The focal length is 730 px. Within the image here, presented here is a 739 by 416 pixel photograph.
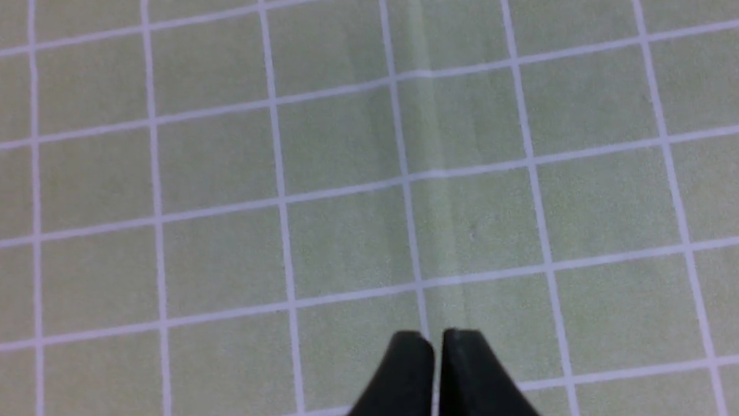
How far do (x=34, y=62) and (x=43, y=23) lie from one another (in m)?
0.02

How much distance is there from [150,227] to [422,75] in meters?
0.12

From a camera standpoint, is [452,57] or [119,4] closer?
[452,57]

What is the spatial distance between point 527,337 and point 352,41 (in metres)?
0.13

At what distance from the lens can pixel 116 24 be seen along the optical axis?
304 mm

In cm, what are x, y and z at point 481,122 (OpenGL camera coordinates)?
(4.2, 3.2, -27.0)

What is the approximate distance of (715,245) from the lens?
248mm

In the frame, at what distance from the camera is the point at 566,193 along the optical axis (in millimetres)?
260

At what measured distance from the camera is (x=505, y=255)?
259 millimetres

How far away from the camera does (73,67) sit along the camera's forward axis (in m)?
0.30

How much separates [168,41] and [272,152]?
0.07 meters

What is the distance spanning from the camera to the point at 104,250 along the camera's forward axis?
28.6cm

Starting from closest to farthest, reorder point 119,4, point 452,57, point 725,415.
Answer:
point 725,415, point 452,57, point 119,4

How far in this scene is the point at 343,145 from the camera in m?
0.28

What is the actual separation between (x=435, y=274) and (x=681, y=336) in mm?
87

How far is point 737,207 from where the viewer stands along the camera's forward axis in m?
0.25

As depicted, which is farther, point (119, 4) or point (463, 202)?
point (119, 4)

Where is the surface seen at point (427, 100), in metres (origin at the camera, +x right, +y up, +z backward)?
(0.022, 0.040, -0.274)

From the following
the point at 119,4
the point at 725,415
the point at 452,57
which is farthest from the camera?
the point at 119,4

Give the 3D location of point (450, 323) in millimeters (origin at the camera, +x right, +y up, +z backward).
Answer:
(28, -41, -257)

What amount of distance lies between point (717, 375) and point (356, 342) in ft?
0.41

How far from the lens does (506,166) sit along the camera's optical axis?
0.27 m

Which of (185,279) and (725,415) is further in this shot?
(185,279)
